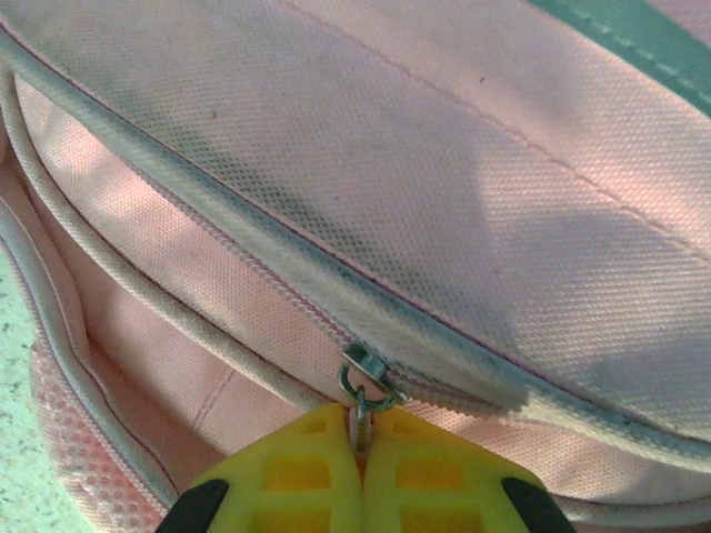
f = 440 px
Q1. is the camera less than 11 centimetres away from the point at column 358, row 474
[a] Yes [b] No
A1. a

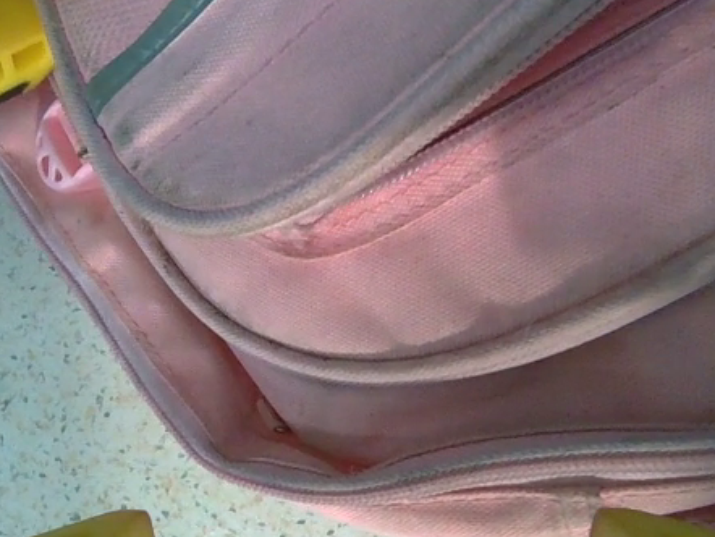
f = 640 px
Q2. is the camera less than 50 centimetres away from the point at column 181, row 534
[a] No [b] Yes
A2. b

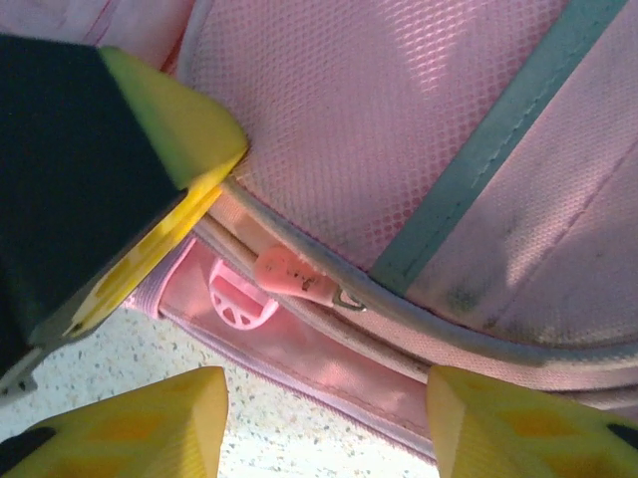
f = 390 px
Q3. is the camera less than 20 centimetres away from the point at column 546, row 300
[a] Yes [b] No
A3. a

